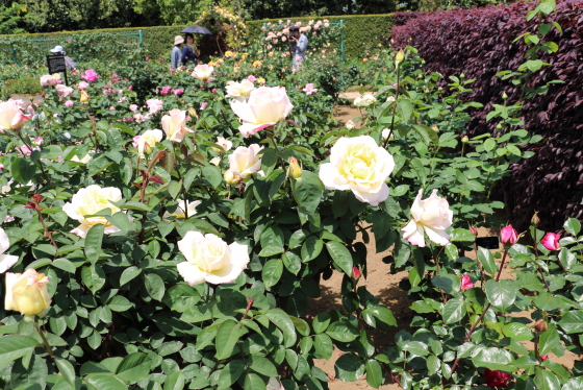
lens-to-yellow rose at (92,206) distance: 111.6 cm.
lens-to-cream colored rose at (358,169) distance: 107.5 cm.
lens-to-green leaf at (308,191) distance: 109.0 cm.
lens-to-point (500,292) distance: 110.0 cm.
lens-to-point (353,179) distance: 107.1 cm.
